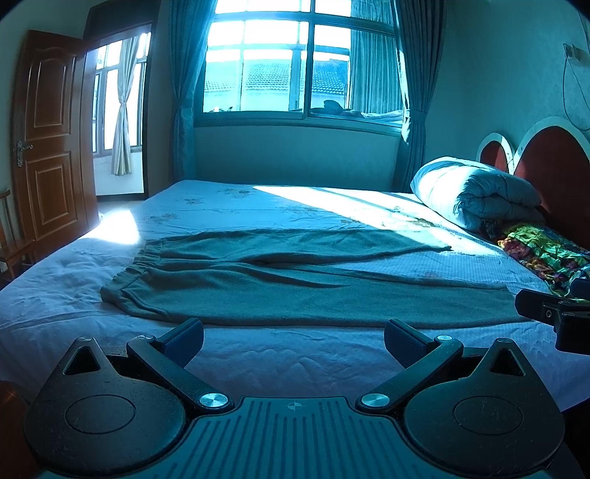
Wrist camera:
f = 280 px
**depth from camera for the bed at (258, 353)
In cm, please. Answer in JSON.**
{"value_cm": 34.2}

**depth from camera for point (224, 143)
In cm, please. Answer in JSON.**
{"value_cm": 179.5}

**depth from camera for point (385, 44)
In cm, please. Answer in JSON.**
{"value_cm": 173.5}

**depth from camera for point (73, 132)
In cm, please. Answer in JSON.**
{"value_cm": 159.0}

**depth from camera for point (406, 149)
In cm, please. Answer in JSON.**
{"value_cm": 179.6}

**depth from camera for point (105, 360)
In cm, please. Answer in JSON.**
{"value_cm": 6.7}

